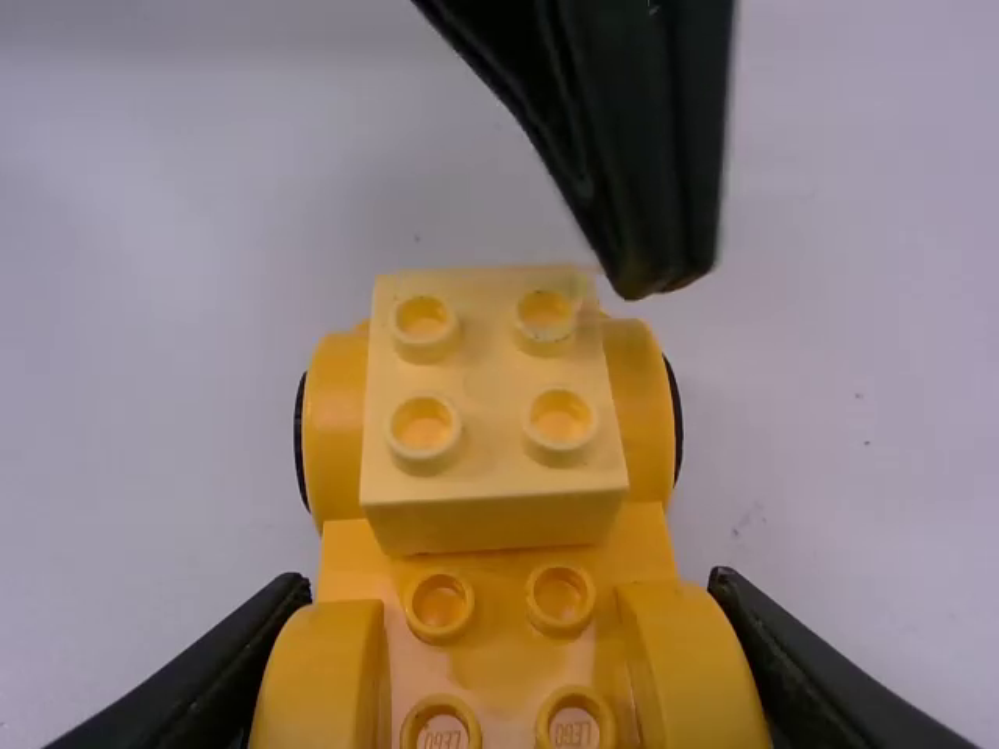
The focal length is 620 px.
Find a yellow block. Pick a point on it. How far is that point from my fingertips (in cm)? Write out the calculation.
Where the fingertips would meet: pixel (505, 606), depth ≈ 9.5 cm
Yellow block: pixel (490, 443), depth ≈ 7.5 cm
Forward = object depth − fingertip depth = 7.5 − 9.5 = -2.0 cm
Right of the fingertips ≈ -0.2 cm
Down from the fingertips ≈ -2.7 cm
Distance = √(forward² + right² + down²) = √((-2.0)² + (-0.2)² + (-2.7)²) = 3.4 cm
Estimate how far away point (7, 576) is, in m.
0.108
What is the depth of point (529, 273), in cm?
9.0
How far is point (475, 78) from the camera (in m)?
0.210
